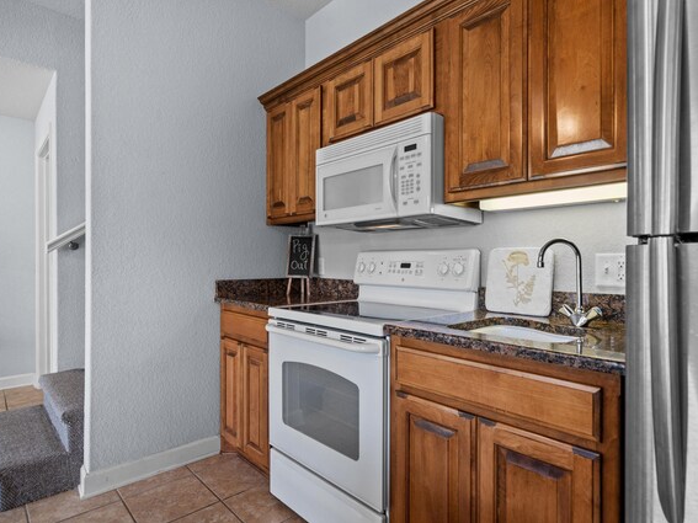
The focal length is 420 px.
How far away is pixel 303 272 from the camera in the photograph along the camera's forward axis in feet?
8.85

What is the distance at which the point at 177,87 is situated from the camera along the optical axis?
7.66ft

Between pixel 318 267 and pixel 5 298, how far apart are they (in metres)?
2.92

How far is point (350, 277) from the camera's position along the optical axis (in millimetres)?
2549

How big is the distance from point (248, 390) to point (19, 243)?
9.72 ft

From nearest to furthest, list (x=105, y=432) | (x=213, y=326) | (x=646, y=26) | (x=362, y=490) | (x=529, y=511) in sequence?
(x=646, y=26)
(x=529, y=511)
(x=362, y=490)
(x=105, y=432)
(x=213, y=326)

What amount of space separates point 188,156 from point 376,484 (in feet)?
6.26

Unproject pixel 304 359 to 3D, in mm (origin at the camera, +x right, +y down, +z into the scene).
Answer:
(-185, 413, 1774)

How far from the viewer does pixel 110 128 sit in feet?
6.95

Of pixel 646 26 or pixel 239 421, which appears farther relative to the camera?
pixel 239 421

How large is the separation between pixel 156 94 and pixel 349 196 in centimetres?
119

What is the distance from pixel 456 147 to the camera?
1.65m

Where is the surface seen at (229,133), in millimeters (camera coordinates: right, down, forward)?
(-712, -764, 2535)

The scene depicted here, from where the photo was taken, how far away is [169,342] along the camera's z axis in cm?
229

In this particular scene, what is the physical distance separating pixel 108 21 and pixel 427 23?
5.16 feet

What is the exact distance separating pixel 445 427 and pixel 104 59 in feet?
7.45

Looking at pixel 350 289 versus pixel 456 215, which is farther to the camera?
pixel 350 289

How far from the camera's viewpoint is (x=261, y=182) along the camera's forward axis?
2.69 metres

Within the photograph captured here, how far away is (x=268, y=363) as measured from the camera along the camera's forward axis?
2.01m

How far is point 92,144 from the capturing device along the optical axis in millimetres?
2069

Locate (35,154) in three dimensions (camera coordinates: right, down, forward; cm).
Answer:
(-279, -95, 381)

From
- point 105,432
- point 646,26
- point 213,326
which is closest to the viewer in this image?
point 646,26
